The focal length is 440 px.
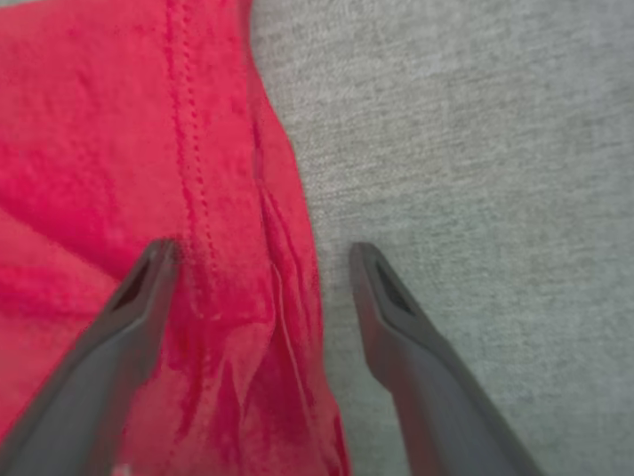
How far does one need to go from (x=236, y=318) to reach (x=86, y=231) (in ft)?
0.148

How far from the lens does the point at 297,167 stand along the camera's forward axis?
10.1 centimetres

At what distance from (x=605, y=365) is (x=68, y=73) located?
5.42 inches

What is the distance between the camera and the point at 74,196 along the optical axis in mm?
105

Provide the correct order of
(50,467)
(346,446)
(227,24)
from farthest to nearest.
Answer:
(346,446), (227,24), (50,467)

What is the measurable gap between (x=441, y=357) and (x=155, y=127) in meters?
0.075

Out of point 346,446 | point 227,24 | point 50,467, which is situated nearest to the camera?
point 50,467

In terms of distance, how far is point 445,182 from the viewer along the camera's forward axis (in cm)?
9.9

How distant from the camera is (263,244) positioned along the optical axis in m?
0.098

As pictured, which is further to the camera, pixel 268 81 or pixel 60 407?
pixel 268 81

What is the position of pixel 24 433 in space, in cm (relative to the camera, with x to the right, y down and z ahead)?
(-4.0, 2.7, 5.5)

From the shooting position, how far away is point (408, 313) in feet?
0.282

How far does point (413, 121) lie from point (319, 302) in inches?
1.82

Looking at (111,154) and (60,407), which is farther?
(111,154)

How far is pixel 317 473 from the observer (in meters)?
0.111

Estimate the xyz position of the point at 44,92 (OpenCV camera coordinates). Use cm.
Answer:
(-6.8, -3.7, 9.8)

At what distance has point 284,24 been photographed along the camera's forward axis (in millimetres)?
95

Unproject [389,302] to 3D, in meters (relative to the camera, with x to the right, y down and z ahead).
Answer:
(0.013, 0.012, 0.087)

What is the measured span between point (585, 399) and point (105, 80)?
0.424ft

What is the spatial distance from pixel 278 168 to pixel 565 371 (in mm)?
76

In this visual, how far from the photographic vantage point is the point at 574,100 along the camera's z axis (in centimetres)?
9.4

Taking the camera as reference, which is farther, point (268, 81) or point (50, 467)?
point (268, 81)

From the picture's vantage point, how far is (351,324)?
0.355 feet
